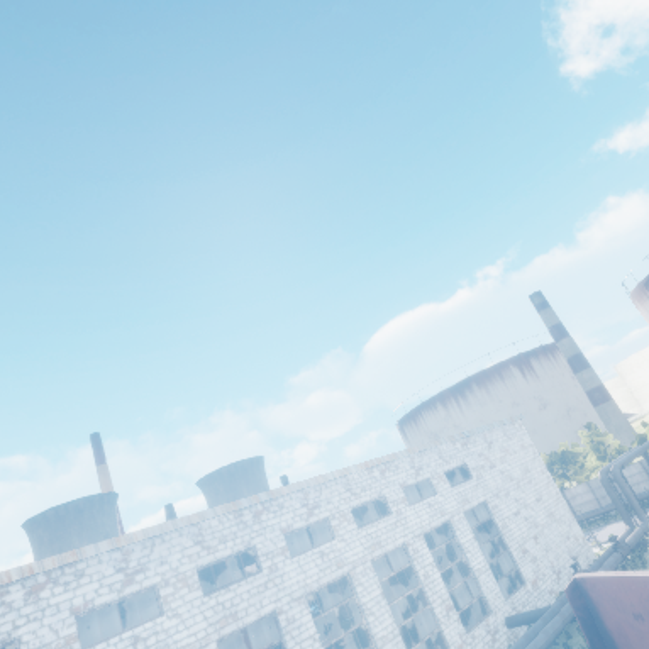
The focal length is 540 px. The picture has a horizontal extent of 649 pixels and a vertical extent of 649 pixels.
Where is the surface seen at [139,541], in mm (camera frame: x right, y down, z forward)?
(-6690, 7901, 20053)

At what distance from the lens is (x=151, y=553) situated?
2022 centimetres

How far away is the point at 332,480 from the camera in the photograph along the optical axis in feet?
91.3

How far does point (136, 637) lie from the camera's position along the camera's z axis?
18495 mm

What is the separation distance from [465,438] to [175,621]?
2368 centimetres

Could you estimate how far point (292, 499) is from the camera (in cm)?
2558

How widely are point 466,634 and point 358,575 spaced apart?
7370mm

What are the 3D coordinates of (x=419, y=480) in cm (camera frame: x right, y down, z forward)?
(556, 920, 3220)

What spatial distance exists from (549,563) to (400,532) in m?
13.9

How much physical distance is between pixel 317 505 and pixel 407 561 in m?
6.91

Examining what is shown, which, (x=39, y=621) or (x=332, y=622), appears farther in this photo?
(x=332, y=622)

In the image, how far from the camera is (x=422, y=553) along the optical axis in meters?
29.2

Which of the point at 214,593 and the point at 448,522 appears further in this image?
the point at 448,522

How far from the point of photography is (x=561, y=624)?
86.0 ft

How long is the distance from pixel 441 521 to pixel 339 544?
27.0ft

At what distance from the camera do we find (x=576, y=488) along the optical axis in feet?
191

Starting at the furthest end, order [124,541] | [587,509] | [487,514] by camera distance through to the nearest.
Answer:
[587,509] → [487,514] → [124,541]

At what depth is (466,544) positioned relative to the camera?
3190 centimetres

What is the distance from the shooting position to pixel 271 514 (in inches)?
962

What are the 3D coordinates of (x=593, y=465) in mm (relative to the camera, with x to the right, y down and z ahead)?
(29953, 15757, 60985)

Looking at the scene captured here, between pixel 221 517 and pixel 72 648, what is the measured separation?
6.86 metres

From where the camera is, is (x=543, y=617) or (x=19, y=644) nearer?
(x=19, y=644)

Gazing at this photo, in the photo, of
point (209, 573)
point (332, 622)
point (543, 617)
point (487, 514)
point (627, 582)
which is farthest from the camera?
point (332, 622)
